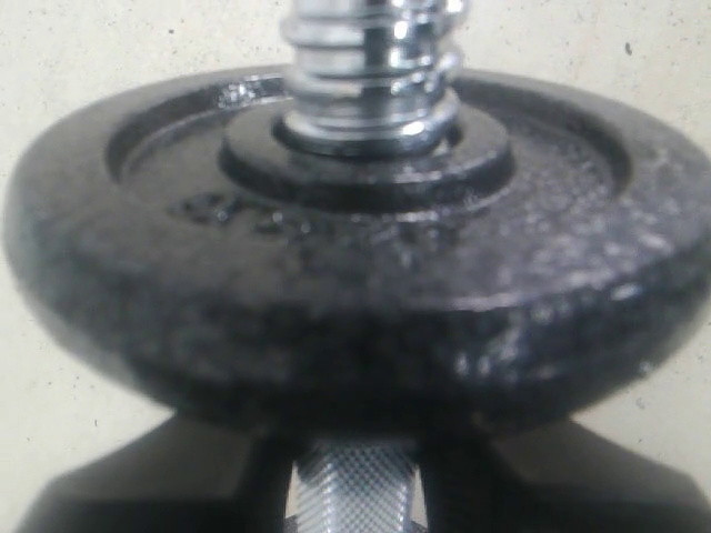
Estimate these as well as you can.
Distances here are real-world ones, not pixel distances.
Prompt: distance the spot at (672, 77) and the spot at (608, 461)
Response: 18.4cm.

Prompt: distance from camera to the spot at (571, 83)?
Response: 21.1cm.

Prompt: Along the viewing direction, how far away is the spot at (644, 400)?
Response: 20.2cm.

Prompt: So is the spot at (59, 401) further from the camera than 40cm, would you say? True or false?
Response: False.

